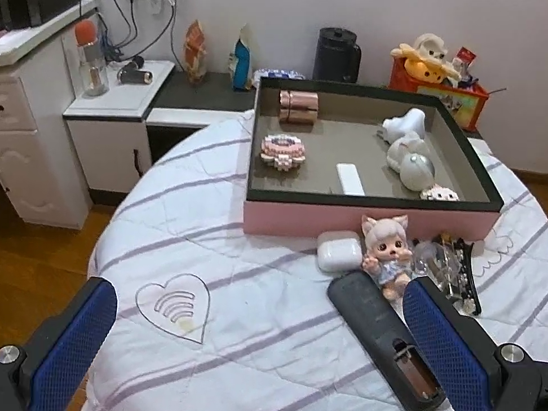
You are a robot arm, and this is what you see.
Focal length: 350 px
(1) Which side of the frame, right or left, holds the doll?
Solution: right
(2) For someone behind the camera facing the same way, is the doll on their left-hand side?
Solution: no
